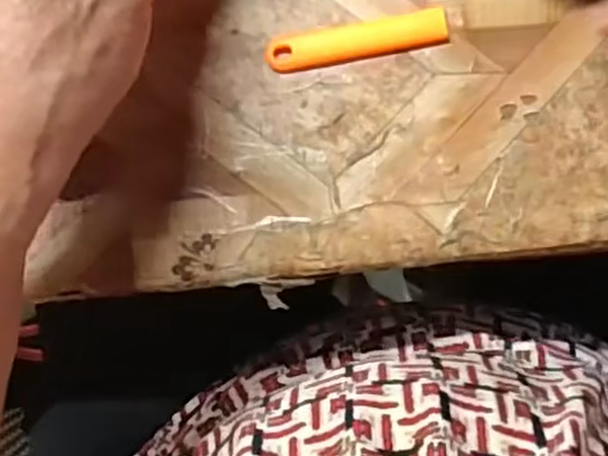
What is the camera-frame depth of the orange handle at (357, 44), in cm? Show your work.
Edges: (266, 59), (448, 23)
Actual size parallel to the image plane ≈ 7.8 cm
Size in pixels = √((448 - 266)² + (59 - 23)²) = 186 px
Focal length ≈ 720 px
Depth = focal length · actual size / size in pixels = 720 · 7.8 / 186 = 30.2 cm
